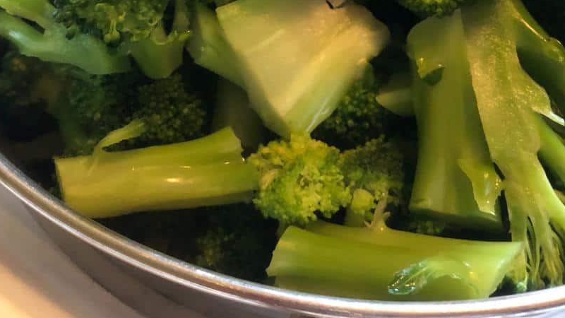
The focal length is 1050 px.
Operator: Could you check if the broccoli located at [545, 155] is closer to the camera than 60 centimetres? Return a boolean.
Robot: true
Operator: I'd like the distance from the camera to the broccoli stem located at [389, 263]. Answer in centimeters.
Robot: 28.9
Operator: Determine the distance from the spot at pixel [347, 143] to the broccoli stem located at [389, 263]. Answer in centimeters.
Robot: 4.0
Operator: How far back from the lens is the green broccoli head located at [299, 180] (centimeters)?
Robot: 29.3
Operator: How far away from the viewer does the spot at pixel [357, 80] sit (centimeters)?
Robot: 31.0
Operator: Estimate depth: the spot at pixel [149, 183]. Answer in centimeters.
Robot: 30.3
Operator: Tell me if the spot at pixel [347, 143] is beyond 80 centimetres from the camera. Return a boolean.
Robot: false
